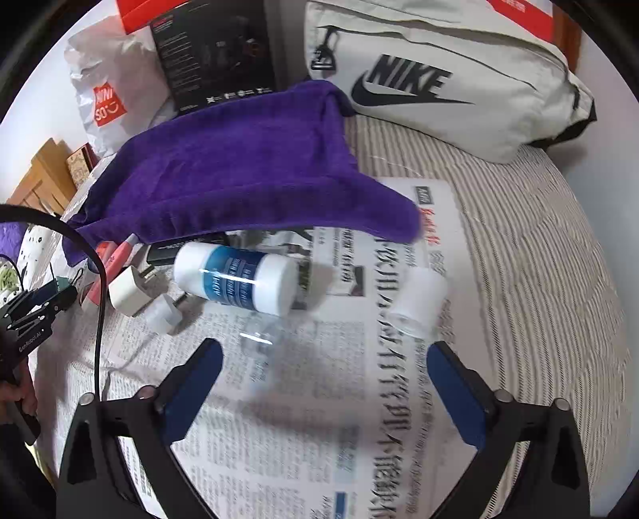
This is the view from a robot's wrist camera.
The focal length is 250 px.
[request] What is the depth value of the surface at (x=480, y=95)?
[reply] Approx. 16.7 centimetres.
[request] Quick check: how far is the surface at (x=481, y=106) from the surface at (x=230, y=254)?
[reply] Approx. 27.8 centimetres.
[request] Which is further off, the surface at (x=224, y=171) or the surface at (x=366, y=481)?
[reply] The surface at (x=224, y=171).
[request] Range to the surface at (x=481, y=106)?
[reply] Approx. 17.7 centimetres.
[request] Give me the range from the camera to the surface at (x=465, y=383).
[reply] Approx. 7.1 centimetres.
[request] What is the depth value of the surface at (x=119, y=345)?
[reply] Approx. 13.9 centimetres.
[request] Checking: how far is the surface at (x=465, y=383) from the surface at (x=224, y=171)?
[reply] Approx. 26.0 centimetres.
